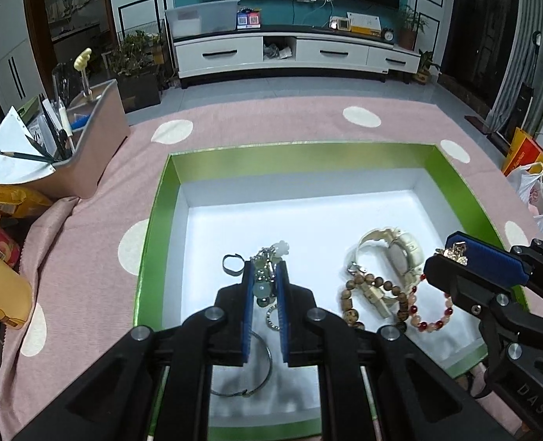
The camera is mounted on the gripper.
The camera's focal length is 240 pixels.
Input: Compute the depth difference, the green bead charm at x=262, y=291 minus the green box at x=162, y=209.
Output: -4.8 cm
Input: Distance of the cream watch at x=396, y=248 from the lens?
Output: 18.5 cm
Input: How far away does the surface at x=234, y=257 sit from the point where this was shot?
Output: 21.0 cm
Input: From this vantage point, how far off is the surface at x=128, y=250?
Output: 21.1 cm
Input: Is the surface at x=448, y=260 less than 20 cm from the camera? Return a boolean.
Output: True
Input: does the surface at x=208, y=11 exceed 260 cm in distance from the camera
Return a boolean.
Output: False
